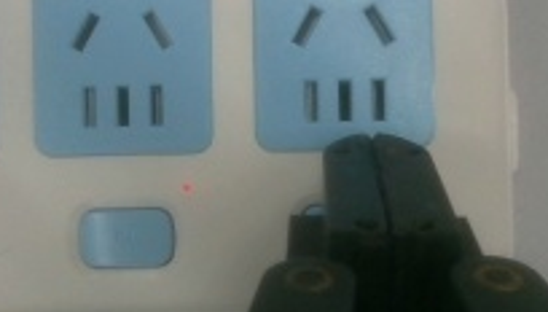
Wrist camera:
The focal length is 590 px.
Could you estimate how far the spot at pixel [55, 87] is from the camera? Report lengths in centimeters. 11.4 centimeters
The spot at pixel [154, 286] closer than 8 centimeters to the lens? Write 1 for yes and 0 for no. 0
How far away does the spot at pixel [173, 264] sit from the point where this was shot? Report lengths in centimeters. 11.3 centimeters
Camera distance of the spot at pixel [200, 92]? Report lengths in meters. 0.112 meters
